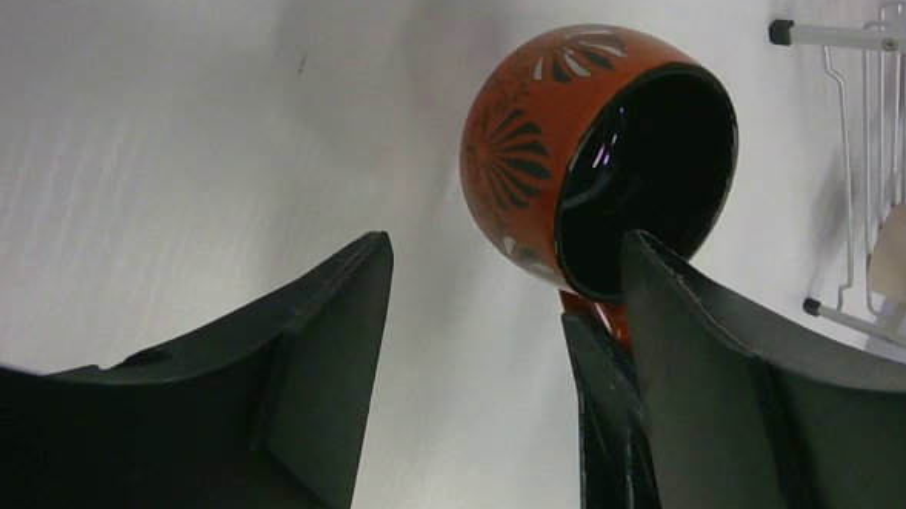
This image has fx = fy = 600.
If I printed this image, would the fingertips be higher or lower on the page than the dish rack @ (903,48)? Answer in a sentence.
The fingertips are lower in the image.

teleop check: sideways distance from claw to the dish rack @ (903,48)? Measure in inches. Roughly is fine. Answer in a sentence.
For the fingers to line up with the dish rack @ (903,48), the hand should shift 9in right.

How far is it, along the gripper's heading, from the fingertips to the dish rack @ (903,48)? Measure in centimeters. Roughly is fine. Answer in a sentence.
The remaining forward travel before the fingers are even with the dish rack @ (903,48) is 18cm.

